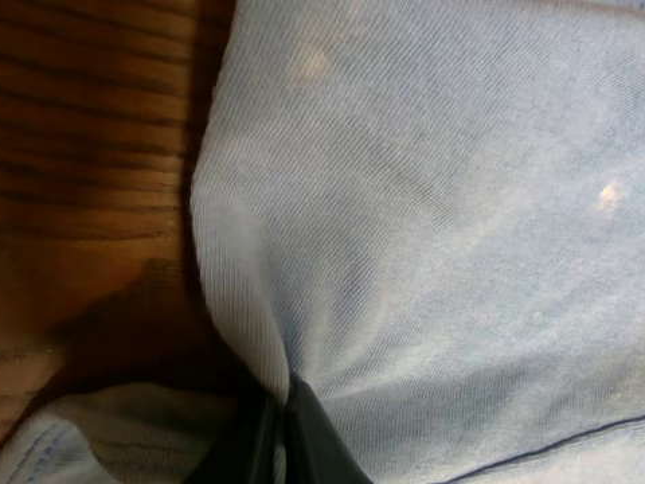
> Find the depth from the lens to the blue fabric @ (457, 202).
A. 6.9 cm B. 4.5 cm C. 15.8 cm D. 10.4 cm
D
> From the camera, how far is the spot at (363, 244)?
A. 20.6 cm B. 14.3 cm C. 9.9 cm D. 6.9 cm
C
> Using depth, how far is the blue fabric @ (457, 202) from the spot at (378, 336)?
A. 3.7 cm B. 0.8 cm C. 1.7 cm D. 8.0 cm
A
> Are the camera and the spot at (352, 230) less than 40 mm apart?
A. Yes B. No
B
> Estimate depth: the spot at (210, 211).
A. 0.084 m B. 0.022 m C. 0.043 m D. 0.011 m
A
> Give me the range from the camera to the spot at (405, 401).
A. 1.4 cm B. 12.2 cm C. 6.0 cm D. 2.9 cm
B
